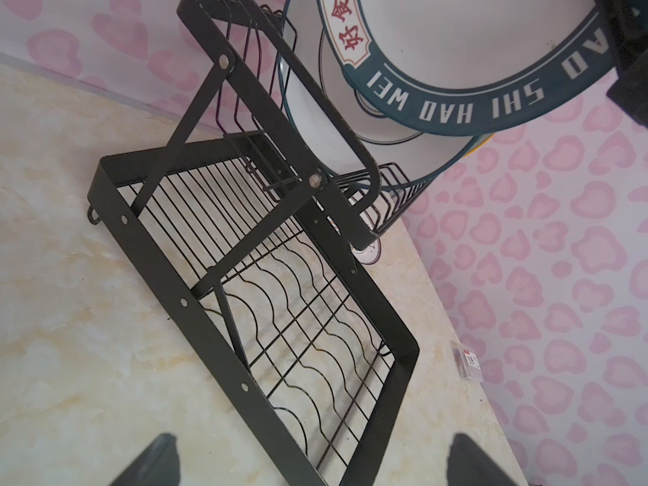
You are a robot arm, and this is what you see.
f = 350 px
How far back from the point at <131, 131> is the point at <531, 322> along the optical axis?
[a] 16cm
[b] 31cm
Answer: b
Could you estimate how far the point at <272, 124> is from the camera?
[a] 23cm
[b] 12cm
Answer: a
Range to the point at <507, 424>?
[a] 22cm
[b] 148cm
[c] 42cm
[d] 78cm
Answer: d
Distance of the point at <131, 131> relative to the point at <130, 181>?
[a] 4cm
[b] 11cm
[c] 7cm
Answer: b
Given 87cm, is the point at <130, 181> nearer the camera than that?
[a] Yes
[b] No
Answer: a
